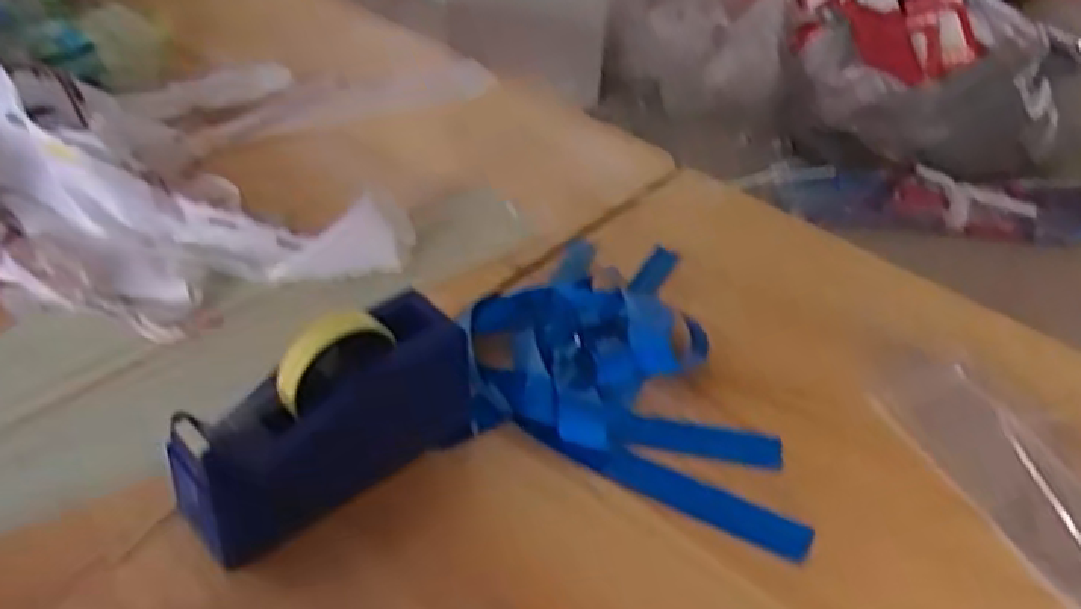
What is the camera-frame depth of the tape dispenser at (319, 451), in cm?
67.6
